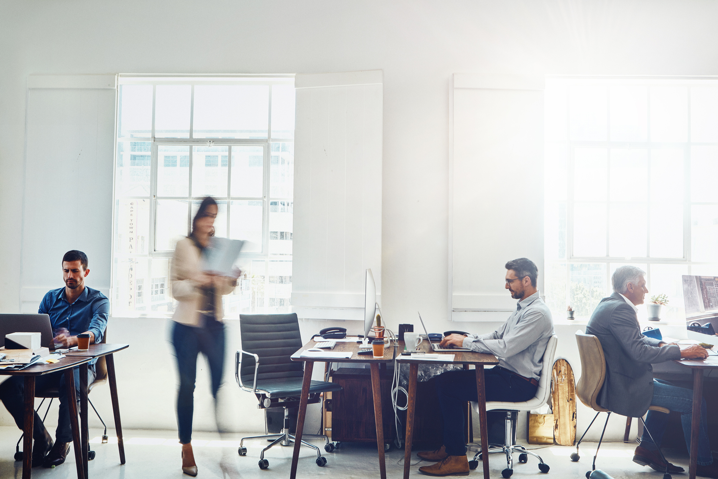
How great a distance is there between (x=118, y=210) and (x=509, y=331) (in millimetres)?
3733

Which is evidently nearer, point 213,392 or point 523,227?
point 213,392

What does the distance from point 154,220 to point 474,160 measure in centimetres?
308

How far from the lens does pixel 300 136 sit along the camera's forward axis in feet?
14.3

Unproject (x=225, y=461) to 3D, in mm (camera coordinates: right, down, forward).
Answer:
(-995, 1655, 3521)

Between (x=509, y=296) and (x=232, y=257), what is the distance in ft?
8.01

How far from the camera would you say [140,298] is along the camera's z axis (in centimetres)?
458

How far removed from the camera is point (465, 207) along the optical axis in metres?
4.26

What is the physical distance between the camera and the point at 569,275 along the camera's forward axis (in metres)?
4.52

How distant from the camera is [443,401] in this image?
333 cm

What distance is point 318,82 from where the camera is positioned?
4.34 meters

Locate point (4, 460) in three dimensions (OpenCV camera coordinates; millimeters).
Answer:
(-2620, 1632, 3494)

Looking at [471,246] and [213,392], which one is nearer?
[213,392]

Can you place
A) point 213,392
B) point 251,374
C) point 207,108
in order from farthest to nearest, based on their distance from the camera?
1. point 207,108
2. point 251,374
3. point 213,392

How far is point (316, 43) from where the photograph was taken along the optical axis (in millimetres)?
4457

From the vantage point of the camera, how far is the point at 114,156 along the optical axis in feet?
14.7

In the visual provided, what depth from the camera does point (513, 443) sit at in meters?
3.58

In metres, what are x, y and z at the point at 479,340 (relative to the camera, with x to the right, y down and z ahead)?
(0.85, 0.71, 3.32)

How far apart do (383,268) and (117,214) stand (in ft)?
8.57

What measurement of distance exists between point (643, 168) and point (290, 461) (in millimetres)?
4118

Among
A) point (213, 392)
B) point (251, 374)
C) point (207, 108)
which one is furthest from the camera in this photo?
point (207, 108)

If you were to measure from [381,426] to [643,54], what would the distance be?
13.3ft

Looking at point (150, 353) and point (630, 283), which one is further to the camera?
point (150, 353)
